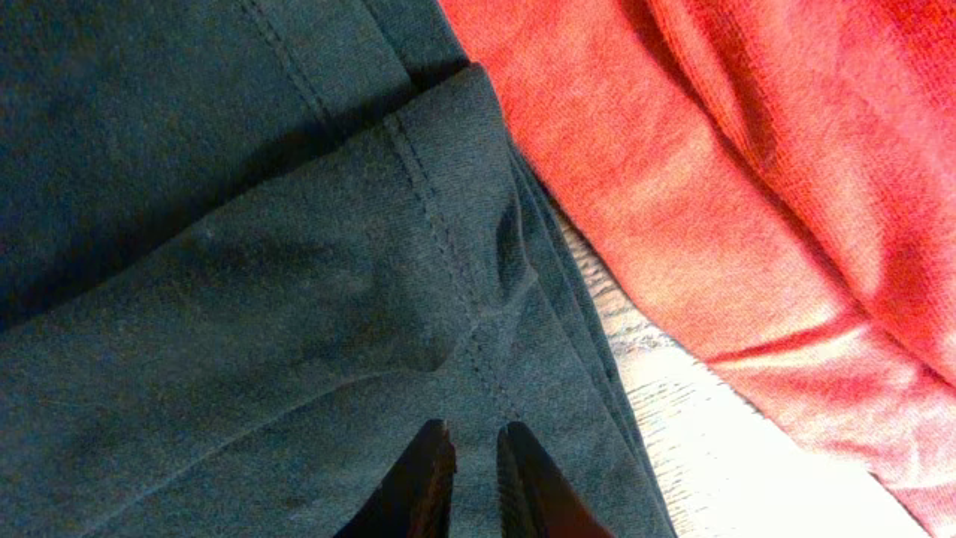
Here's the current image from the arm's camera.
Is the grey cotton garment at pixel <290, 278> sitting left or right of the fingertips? Left.
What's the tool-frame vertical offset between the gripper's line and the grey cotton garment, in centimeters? 2.6 centimeters up.
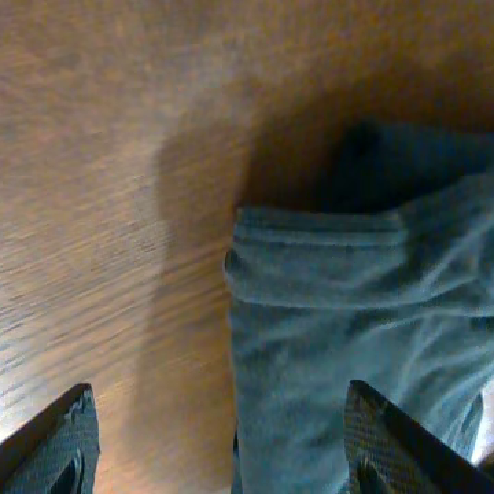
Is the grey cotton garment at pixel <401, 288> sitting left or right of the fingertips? Right.
